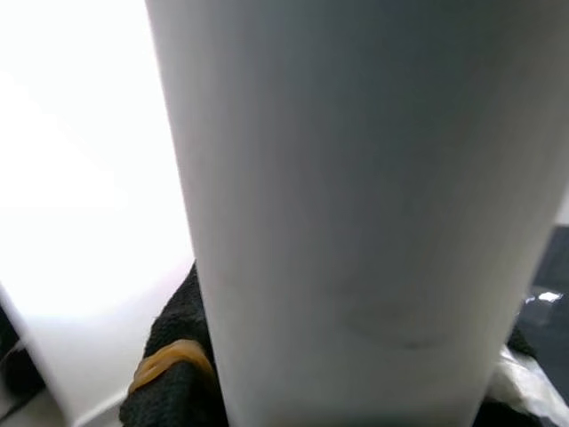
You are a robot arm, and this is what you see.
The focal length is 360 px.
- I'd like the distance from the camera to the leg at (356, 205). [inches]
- 1.6 inches
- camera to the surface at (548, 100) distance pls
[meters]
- 0.037 meters
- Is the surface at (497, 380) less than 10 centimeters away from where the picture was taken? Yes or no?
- Yes
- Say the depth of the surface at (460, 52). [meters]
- 0.034 meters
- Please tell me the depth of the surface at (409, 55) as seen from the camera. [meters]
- 0.034 meters
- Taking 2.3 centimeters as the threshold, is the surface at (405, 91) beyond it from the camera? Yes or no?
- Yes
